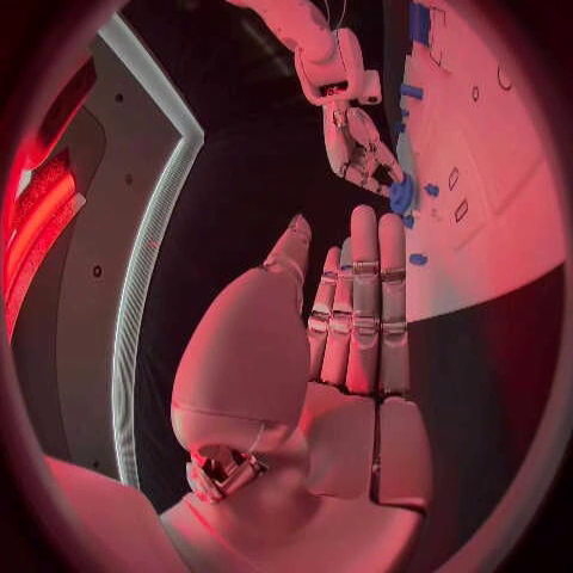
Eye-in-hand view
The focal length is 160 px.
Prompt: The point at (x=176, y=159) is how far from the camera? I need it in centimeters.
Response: ~116.1 centimeters

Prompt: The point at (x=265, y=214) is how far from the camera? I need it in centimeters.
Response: ~79.5 centimeters

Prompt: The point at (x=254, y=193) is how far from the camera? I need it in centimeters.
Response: ~84.9 centimeters

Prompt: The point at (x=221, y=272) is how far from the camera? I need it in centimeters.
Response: ~82.1 centimeters

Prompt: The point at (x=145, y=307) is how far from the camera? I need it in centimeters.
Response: ~103.4 centimeters

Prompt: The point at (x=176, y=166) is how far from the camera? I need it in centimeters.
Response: ~116.7 centimeters

